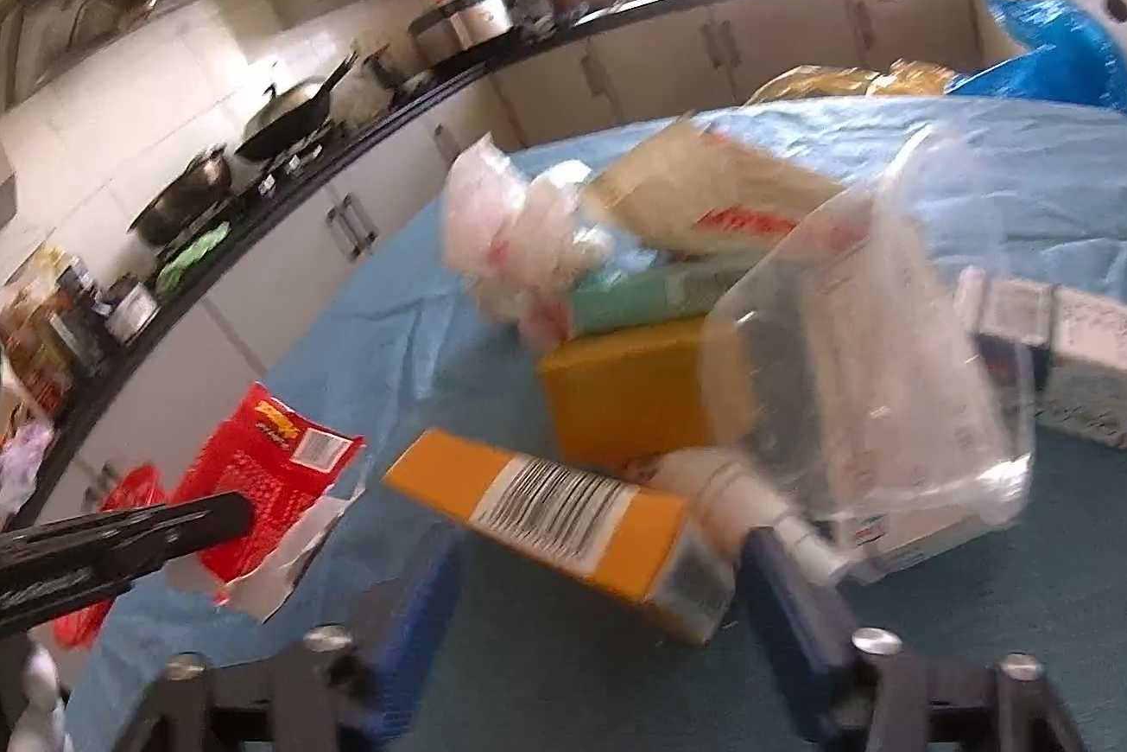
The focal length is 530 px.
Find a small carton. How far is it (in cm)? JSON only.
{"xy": [629, 540], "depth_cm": 11.2}
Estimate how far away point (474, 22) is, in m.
1.347
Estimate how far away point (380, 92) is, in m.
1.488
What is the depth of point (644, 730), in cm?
12.1
